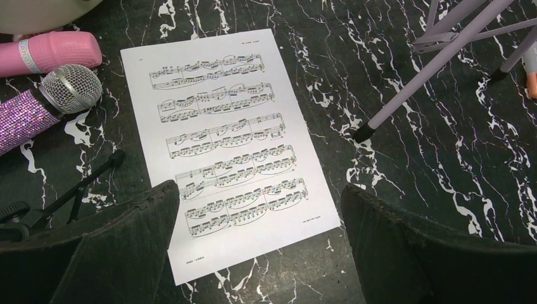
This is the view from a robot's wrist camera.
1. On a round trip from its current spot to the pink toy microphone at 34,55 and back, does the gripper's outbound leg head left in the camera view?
yes
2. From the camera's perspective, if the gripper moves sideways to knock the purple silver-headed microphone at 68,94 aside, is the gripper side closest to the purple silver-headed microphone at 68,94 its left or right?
left
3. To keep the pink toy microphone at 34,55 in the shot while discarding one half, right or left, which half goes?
right
